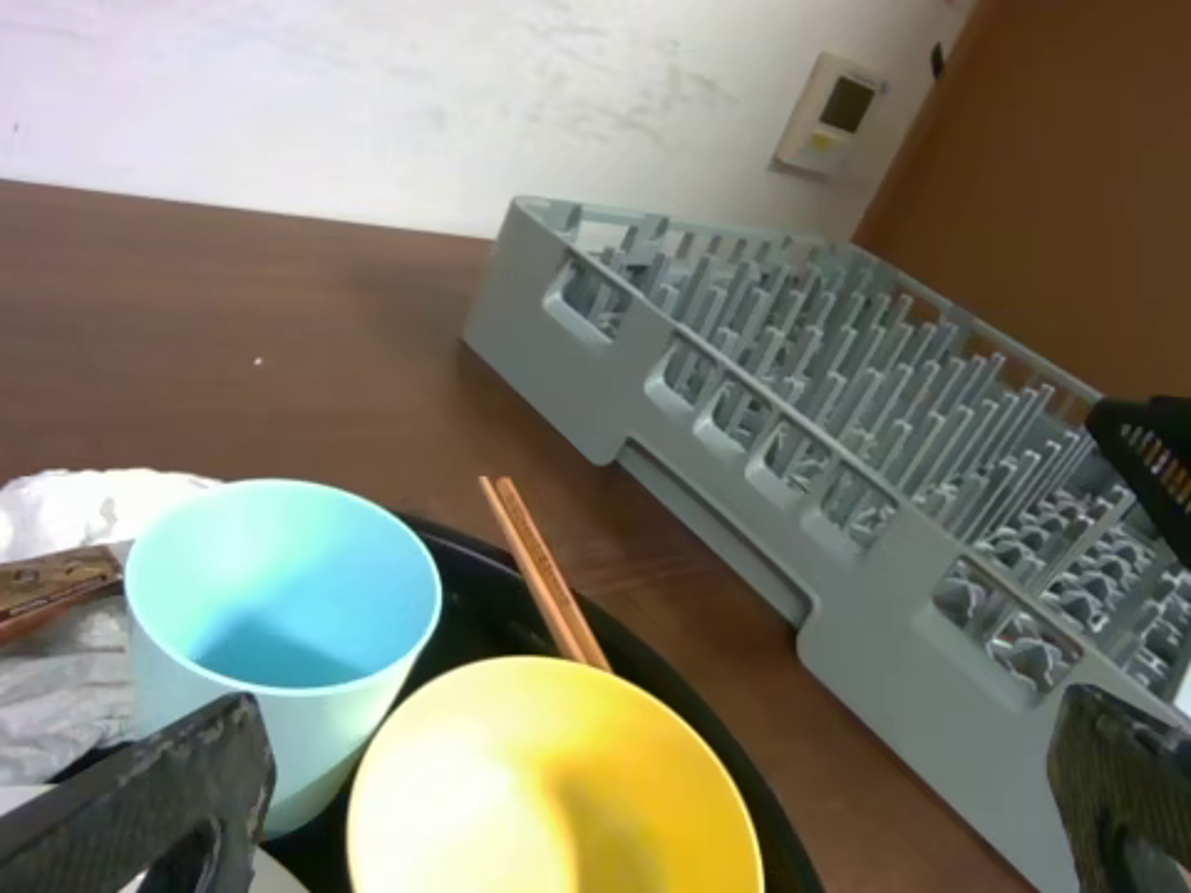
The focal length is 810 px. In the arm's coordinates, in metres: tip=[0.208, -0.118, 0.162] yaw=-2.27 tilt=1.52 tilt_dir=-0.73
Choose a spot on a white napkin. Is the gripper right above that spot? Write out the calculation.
White napkin: pixel (28, 708)
Where the gripper would land: below the image
Error right in the image: about -0.129 m
Error up in the image: about 0.096 m
Image right, in the arm's axes = (cos(yaw), sin(yaw)) = (cos(-2.27), sin(-2.27)) = (-0.644, -0.765)
Image up, in the arm's axes = (-sin(yaw), cos(yaw)) = (0.765, -0.644)
Move = error right * image right + error up * image up = -0.129 * (-0.644, -0.765) + 0.096 * (0.765, -0.644) = (0.157, 0.037) m
Target = tip + move = (0.208, -0.118) + (0.157, 0.037) = (0.365, -0.081) m
Length of the move = sqrt(0.157^2 + 0.037^2) = 0.161 m
Lined up (within 0.02 m)? 0.161 >= 0.02, so no
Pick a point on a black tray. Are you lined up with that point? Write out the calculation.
Black tray: pixel (492, 623)
Where the gripper would land: below the image
Error right in the image: about -0.006 m
Error up in the image: about 0.195 m
Image right, in the arm's axes = (cos(yaw), sin(yaw)) = (cos(-2.27), sin(-2.27)) = (-0.644, -0.765)
Image up, in the arm's axes = (-sin(yaw), cos(yaw)) = (0.765, -0.644)
Move = error right * image right + error up * image up = -0.006 * (-0.644, -0.765) + 0.195 * (0.765, -0.644) = (0.153, -0.121) m
Target = tip + move = (0.208, -0.118) + (0.153, -0.121) = (0.361, -0.239) m
Length of the move = sqrt(0.153^2 + (-0.121)^2) = 0.195 m
Lined up (within 0.02 m)? 0.195 >= 0.02, so no
